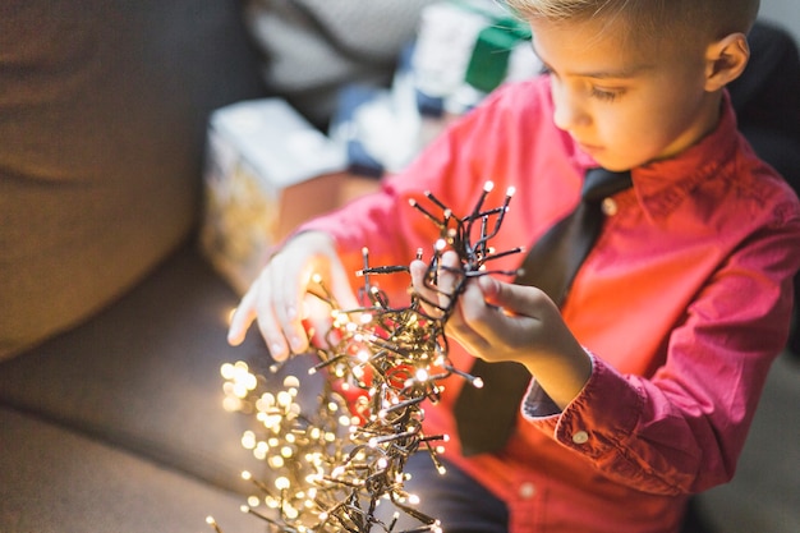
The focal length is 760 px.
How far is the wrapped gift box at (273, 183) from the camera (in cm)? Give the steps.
Edges: (247, 100), (246, 290)
Real size ≈ 29.2 cm
Size in pixels = √((247 - 246)² + (290 - 100)²) = 190 px
Depth = focal length × real size / size in pixels = 760 × 29.2 / 190 = 116.8 cm
